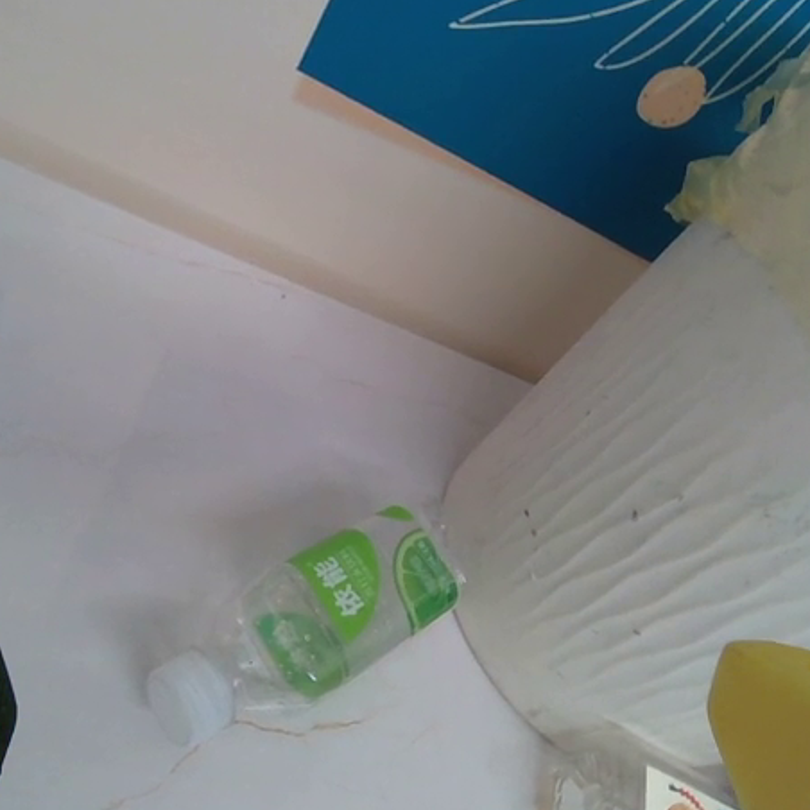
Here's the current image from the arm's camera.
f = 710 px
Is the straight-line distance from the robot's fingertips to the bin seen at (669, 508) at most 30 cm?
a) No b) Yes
b
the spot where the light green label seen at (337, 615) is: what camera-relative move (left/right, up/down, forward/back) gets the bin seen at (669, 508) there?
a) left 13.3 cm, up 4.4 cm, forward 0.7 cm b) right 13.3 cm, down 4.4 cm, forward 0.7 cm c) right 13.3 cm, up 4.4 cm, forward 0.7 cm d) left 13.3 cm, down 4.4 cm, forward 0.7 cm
d
